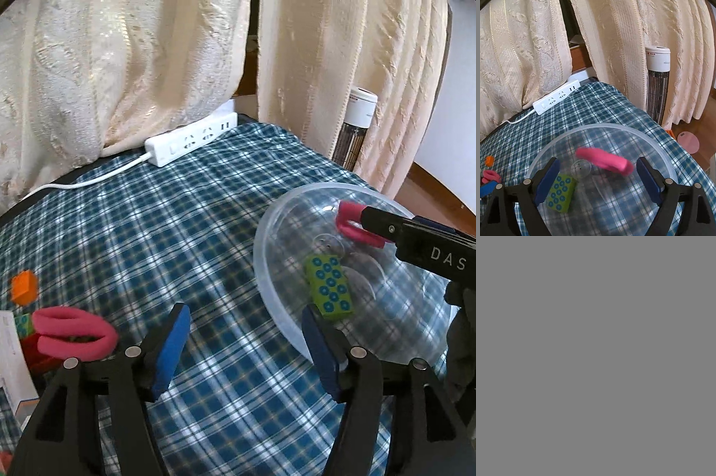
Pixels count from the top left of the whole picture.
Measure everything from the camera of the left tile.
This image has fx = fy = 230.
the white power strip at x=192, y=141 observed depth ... 348 mm
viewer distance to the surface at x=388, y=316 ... 173 mm
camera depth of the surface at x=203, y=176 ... 309 mm
